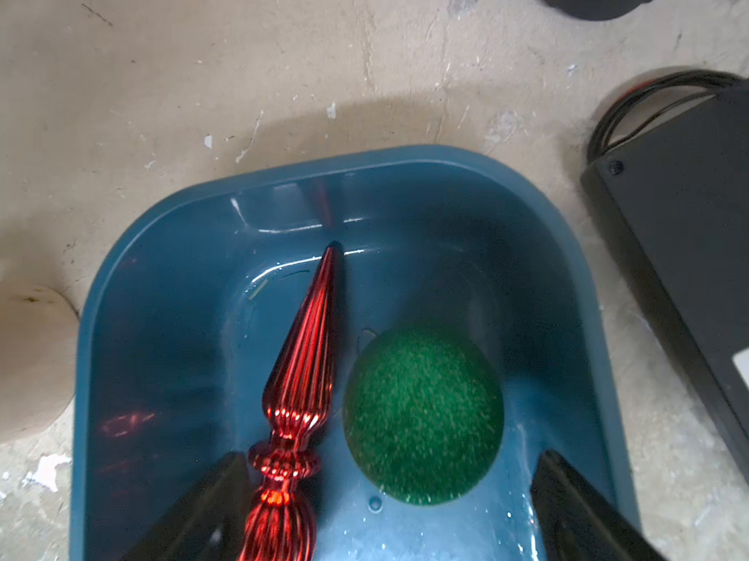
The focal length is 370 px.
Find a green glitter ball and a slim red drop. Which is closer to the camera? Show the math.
Green glitter ball: pixel (422, 401), depth ≈ 11.6 cm
Slim red drop: pixel (276, 556), depth ≈ 13.6 cm
Depths: 11.6 < 13.6
Closer: green glitter ball
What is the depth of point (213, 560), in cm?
8.1
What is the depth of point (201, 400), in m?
0.16
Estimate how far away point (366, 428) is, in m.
0.12
